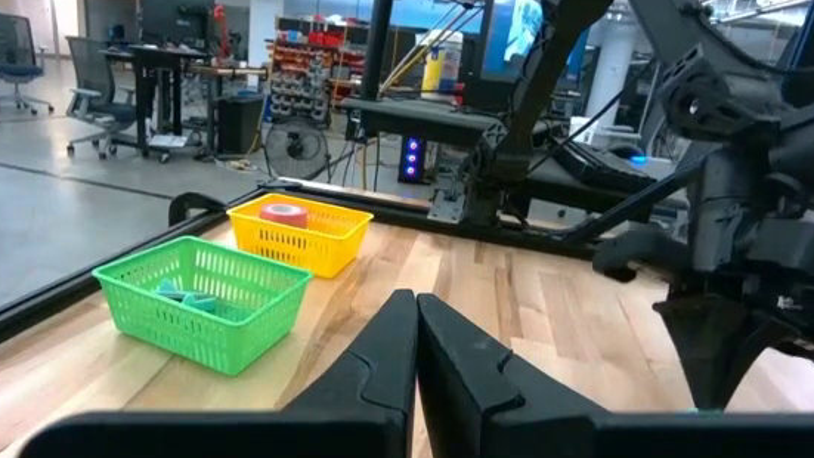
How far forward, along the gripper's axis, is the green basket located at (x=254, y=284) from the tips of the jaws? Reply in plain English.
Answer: 14.7 inches from the fingertips.
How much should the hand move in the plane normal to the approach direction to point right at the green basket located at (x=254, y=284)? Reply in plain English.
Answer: The gripper should go 5.5 inches left and 7.0 inches down.
